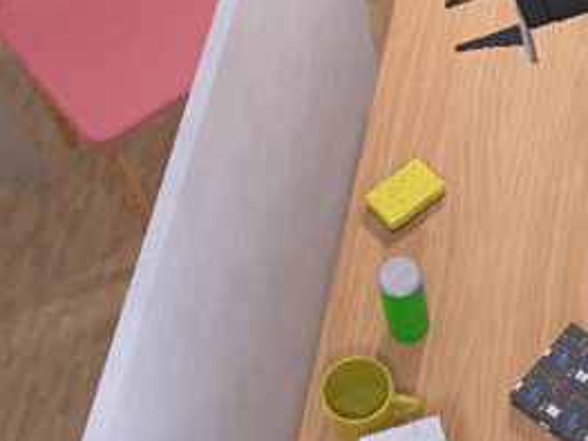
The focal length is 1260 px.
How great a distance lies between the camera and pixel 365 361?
4.842ft

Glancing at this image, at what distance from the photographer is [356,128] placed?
2114 mm

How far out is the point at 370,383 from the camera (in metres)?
1.531

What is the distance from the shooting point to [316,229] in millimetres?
1902

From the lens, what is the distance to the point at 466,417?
149.2cm
